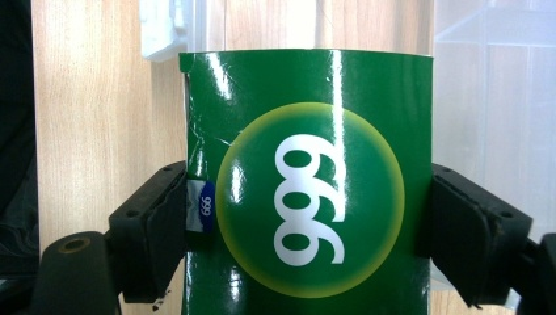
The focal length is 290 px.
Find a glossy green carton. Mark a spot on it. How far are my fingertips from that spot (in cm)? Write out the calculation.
Where the fingertips would meet: pixel (300, 174), depth ≈ 11.2 cm
Glossy green carton: pixel (310, 118), depth ≈ 7.2 cm
Forward = object depth - fingertip depth = 7.2 - 11.2 = -4.0 cm
Right of the fingertips ≈ -0.1 cm
Down from the fingertips ≈ -1.6 cm
Straight-line distance = √(forward² + right² + down²) = √((-4.0)² + (-0.1)² + (-1.6)²) = 4.3 cm
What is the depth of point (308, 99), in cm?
7.2
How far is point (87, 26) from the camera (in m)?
0.22
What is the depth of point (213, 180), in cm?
7.9
